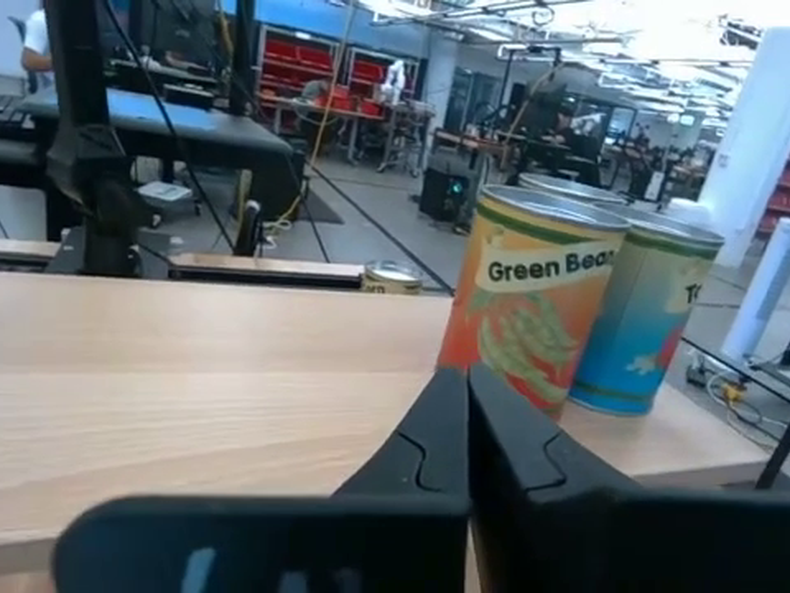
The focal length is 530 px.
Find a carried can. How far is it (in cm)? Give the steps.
Position in the image: (389, 279)
Edge pixels: (363, 275), (421, 279)
Apparent size = sqrt((421 - 363)^2 + (279 - 275)^2) = 58 px
Physical size: about 6.4 cm
Distance = focal length * physical size / apparent size = 530 * 6.4 / 58 = 58.5 cm
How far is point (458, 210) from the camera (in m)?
4.435
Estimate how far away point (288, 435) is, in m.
0.207
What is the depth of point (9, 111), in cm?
92.8
